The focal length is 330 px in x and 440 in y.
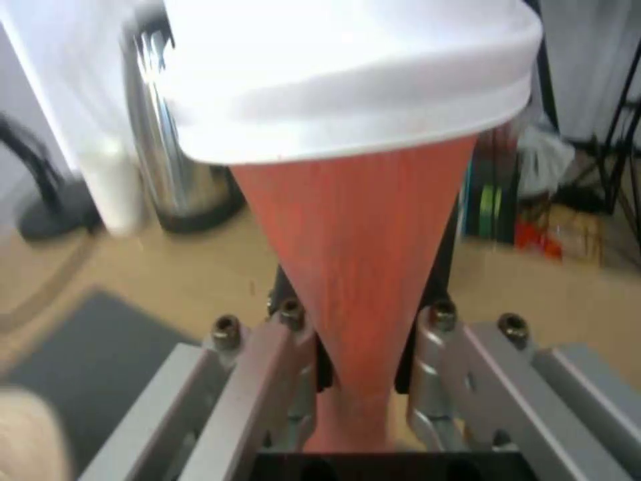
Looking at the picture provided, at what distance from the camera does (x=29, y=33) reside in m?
0.70

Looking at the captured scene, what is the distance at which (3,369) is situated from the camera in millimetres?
374

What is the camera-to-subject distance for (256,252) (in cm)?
49.1

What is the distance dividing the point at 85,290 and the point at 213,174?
0.22 metres

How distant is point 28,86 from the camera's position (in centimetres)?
79.7

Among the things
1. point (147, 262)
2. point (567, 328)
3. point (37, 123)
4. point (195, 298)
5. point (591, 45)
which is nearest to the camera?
point (567, 328)

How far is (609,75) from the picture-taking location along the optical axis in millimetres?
1949

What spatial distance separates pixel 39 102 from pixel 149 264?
619mm

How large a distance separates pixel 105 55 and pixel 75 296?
38.5cm

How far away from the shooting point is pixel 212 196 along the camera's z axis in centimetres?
50.4

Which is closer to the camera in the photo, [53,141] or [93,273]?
[93,273]

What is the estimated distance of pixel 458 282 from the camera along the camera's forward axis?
416 millimetres

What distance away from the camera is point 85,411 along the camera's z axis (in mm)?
335

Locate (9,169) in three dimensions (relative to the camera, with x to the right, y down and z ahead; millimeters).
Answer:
(-786, -133, 805)

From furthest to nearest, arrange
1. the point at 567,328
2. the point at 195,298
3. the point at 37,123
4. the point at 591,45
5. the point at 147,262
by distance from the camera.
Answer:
the point at 591,45 → the point at 37,123 → the point at 147,262 → the point at 195,298 → the point at 567,328

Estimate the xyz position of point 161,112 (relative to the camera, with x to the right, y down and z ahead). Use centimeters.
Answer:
(-21.7, -12.9, 43.4)

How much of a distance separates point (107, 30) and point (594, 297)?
829 millimetres

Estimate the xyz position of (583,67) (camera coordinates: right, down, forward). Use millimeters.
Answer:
(1601, -794, 1978)

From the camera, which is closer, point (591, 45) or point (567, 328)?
point (567, 328)

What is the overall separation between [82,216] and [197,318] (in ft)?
1.01

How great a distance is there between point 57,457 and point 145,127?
1.032 feet

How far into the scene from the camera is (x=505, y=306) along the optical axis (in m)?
0.39

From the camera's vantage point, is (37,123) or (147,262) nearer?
(147,262)
